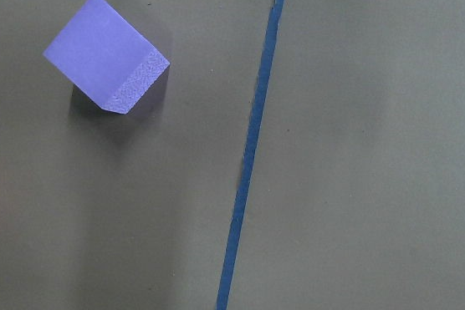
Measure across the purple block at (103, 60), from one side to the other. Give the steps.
Actual size ≈ 6.0 cm
Edge pixels: (78, 88), (134, 27)
Size in pixels = √((134 − 78)² + (88 − 27)²) = 83 px
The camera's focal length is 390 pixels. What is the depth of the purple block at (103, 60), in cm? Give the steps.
Distance = focal length × actual size ÷ size in pixels = 390 × 6.0 ÷ 83 = 28.2 cm
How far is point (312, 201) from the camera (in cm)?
34.1
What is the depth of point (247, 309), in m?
0.350
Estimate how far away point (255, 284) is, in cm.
34.8
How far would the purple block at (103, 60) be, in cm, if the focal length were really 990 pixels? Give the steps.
Distance = focal length × actual size ÷ size in pixels = 990 × 6.0 ÷ 83 = 71.6 cm
